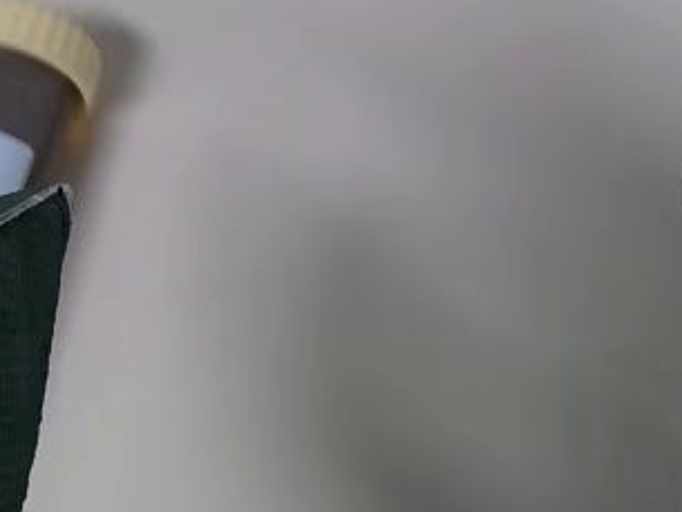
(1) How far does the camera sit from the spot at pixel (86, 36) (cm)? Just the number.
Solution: 18
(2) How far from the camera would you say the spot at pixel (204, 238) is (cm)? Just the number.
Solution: 18
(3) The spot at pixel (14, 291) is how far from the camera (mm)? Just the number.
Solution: 81
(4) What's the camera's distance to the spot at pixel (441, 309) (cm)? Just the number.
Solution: 17
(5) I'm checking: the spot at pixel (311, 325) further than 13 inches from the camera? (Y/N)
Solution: N
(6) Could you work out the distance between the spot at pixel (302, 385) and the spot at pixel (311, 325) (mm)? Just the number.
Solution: 12
